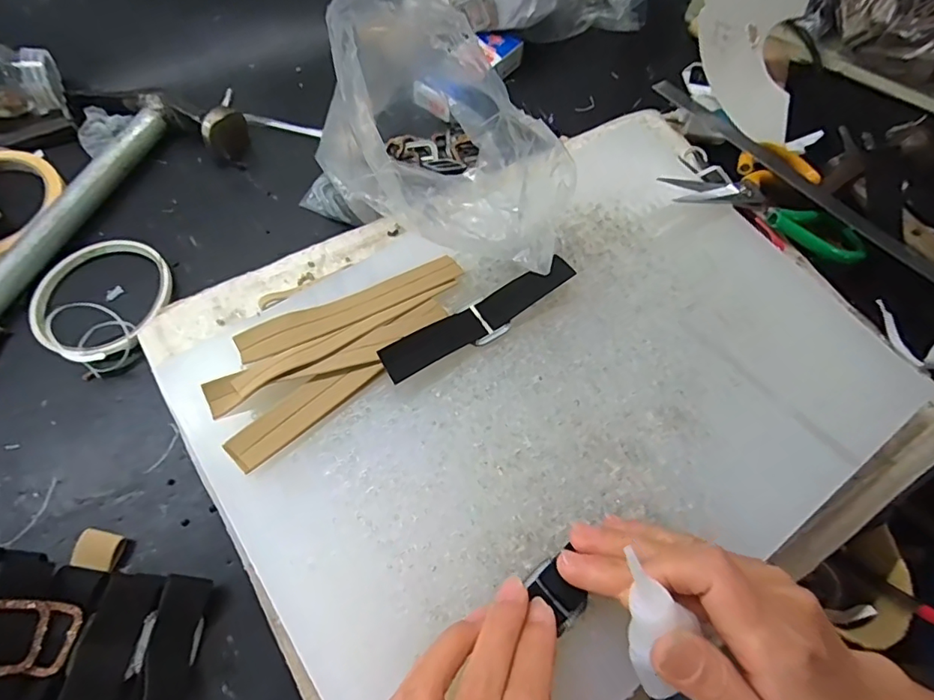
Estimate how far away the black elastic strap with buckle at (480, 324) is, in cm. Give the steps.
Endpoints: (387, 370), (574, 269)
True span ≈ 12.0 cm
Span in the image = √((574 − 387)² + (370 − 269)²) = 213 px
Focal length ≈ 520 px
Depth = focal length × true span ÷ span in the image = 520 × 12.0 ÷ 213 = 29.3 cm
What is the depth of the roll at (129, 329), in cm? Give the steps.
Endpoints: (137, 241), (61, 357)
True span ≈ 8.7 cm
Span in the image = √((137 − 61)² + (357 − 241)²) = 139 px
Depth = focal length × true span ÷ span in the image = 520 × 8.7 ÷ 139 = 32.5 cm
